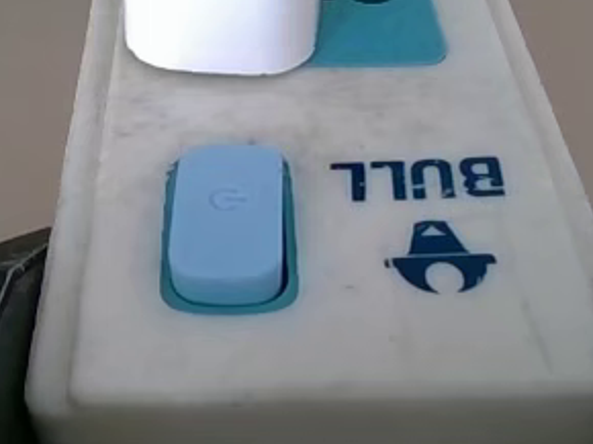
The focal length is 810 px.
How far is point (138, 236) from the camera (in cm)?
8.1
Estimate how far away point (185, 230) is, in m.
0.077
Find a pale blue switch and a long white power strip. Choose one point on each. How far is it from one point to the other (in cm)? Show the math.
Pale blue switch: pixel (225, 224), depth: about 7.8 cm
Long white power strip: pixel (320, 301), depth: about 7.6 cm
Gap across the image: about 1.1 cm
Depth gap = 7.8 - 7.6 = 0.2 cm
Distance = sqrt(gap across the image^2 + depth gap^2) = sqrt(1.1^2 + 0.2^2) = 1.1 cm
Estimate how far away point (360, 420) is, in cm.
7.2
